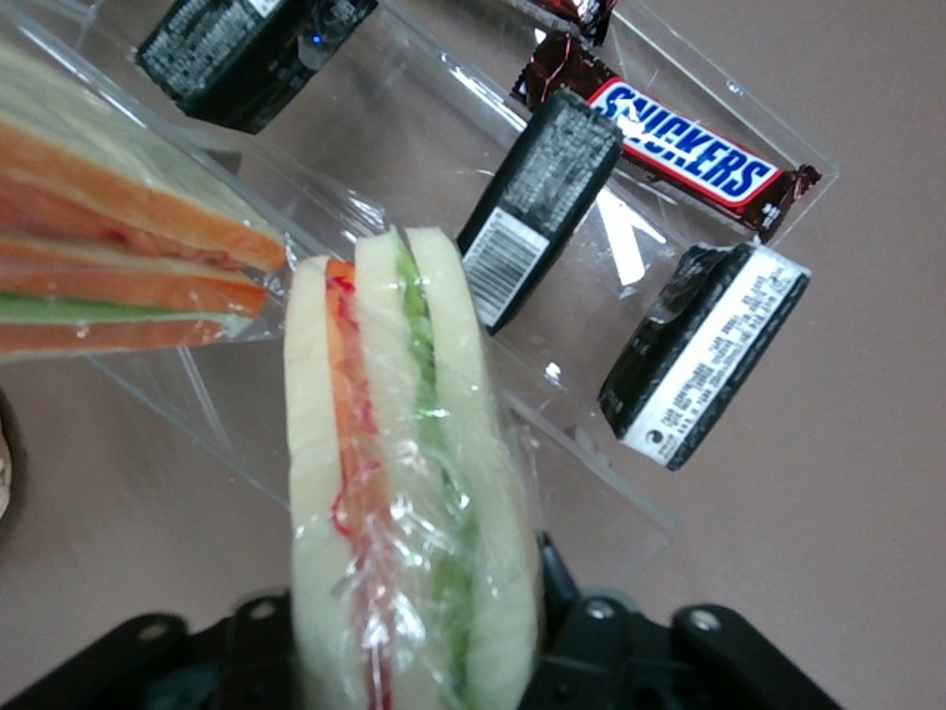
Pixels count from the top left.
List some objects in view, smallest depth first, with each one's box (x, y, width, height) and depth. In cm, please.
1. black package: [458, 90, 163, 243]; 16.8 cm
2. black package: [136, 0, 241, 133]; 17.2 cm
3. black package: [599, 244, 211, 226]; 17.4 cm
4. snickers bar: [513, 33, 307, 208]; 25.3 cm
5. clear plastic tray: [0, 0, 837, 587]; 30.3 cm

